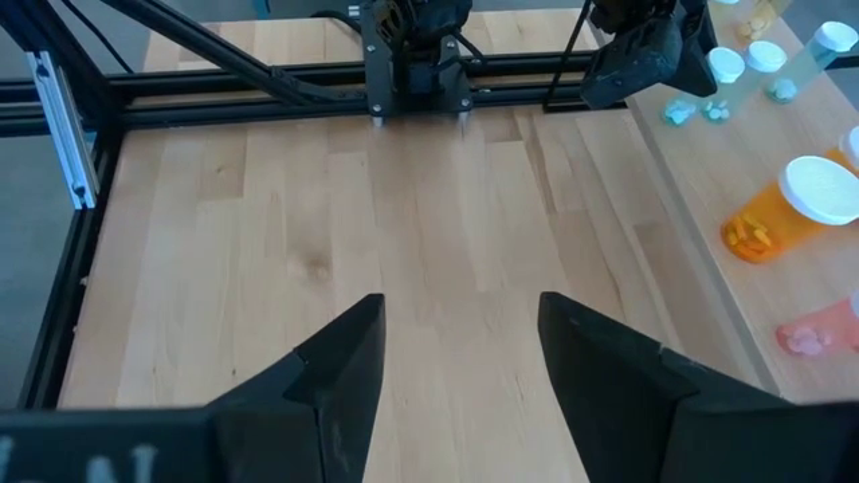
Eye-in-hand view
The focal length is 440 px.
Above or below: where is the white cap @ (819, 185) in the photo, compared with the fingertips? In the photo, the white cap @ (819, 185) is above the fingertips.
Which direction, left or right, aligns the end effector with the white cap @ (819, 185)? The answer is right.
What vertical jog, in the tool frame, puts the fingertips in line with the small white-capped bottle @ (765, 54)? Offset is 7.2 cm up.
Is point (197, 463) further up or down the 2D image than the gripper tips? In the 2D image, point (197, 463) appears further down.
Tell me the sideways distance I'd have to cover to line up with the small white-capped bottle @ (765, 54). Estimate: 24.2 cm to the right.
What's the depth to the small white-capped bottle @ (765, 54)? I'd estimate 32.1 cm.
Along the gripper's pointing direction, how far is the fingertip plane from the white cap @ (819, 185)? I'd say 15.6 cm.
